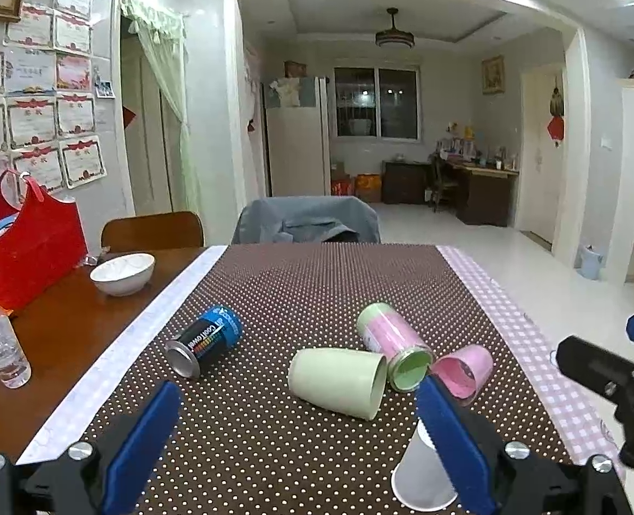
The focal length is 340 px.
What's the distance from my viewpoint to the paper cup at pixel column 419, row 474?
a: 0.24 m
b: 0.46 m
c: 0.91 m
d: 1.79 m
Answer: a: 0.24 m
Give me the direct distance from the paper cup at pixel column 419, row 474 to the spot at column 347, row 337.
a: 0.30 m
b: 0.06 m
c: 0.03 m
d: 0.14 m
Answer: a: 0.30 m
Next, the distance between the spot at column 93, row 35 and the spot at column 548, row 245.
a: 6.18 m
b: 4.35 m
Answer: b: 4.35 m
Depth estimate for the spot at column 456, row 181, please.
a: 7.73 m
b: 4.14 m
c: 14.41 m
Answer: b: 4.14 m
